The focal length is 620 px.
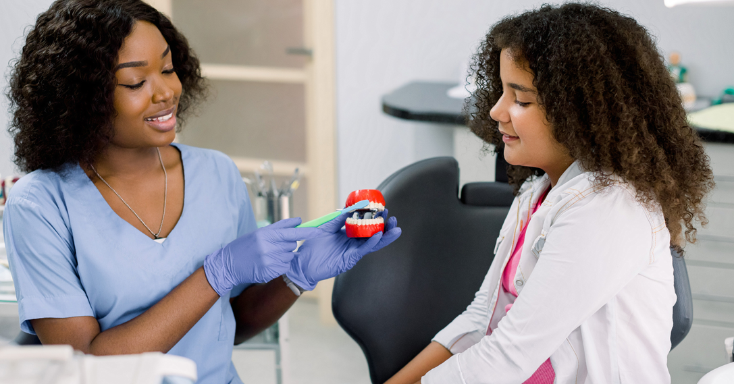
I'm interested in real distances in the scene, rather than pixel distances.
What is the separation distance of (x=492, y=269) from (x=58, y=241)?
0.77 meters

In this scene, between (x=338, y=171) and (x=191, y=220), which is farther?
(x=338, y=171)

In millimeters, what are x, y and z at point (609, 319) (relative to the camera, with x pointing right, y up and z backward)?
(364, -192, -932)

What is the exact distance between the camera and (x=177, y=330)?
3.38ft

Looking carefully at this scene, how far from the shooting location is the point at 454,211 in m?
1.33

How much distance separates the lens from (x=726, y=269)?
1931 mm

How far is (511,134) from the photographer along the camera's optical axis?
105 cm

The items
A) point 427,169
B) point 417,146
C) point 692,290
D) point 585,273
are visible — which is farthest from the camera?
point 417,146

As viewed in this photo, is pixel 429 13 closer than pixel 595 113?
No

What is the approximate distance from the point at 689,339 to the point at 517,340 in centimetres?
133

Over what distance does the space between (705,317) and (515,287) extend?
1.25 m

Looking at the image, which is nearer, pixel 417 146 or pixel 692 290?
pixel 692 290

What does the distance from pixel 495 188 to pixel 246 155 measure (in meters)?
1.75

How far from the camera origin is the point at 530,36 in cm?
99

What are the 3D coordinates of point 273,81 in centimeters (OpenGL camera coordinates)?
(-41, 49, -272)

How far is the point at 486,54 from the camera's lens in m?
1.22

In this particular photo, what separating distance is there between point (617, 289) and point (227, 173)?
785mm

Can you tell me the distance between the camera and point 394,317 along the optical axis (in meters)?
1.24

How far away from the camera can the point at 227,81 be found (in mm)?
2761

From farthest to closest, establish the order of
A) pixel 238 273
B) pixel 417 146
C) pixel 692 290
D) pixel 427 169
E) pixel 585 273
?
pixel 417 146, pixel 692 290, pixel 427 169, pixel 238 273, pixel 585 273

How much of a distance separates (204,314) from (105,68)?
1.50 feet

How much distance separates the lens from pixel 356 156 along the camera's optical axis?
8.67ft

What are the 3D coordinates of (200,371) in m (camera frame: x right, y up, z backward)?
(-0.31, -0.34, -1.16)
